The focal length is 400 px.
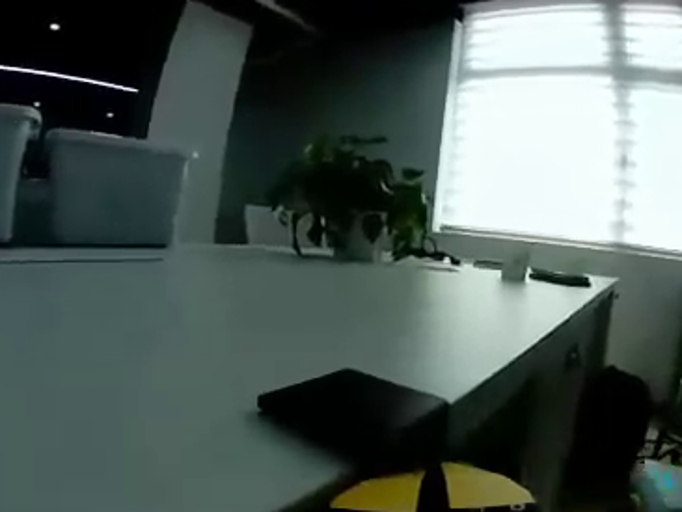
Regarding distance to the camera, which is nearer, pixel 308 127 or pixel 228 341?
pixel 228 341

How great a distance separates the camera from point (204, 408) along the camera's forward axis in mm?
127

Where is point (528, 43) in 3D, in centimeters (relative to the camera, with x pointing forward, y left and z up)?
(220.9, -120.4, 151.7)

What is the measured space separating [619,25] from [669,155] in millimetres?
1000

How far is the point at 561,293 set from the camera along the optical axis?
1.885 feet

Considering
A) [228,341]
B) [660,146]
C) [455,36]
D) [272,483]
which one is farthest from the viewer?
[455,36]

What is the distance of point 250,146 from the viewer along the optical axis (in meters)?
4.102

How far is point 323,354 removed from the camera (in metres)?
0.205

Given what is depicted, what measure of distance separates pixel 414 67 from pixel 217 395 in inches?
121.89

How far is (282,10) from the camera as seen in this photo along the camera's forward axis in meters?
2.936

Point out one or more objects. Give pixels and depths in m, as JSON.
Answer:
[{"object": "plant", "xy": [349, 187], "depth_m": 0.951}]

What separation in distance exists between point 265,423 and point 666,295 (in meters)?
2.205

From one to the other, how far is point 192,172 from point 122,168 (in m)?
2.383

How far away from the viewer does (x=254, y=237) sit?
5.289ft

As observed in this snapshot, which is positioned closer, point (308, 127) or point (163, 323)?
point (163, 323)

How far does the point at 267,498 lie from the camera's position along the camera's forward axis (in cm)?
8.1

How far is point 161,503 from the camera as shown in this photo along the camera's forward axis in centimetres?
7.2

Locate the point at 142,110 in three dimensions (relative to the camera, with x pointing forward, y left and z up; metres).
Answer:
(2.794, 1.702, 1.180)
